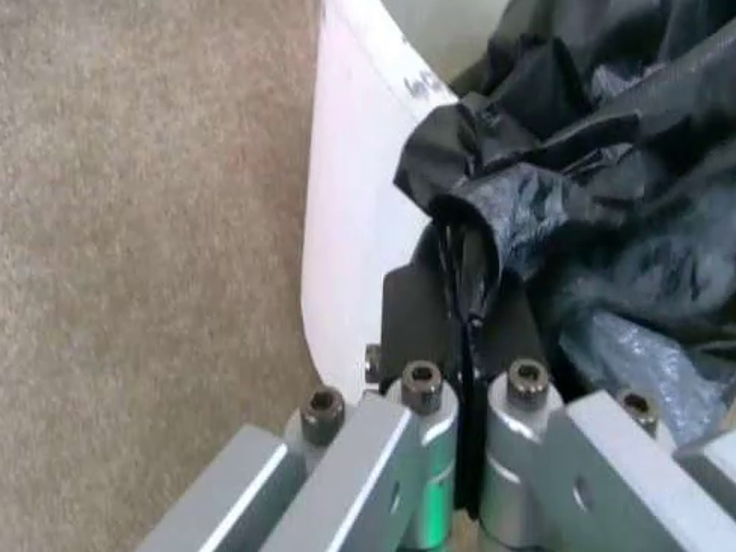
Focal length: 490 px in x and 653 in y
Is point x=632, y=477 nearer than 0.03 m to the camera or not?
no
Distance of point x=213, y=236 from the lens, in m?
It's 0.424 m away.
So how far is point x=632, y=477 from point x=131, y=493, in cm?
Just about 34.1 cm.
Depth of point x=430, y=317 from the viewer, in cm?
Depth: 11.0 cm.
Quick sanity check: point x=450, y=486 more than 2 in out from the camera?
yes
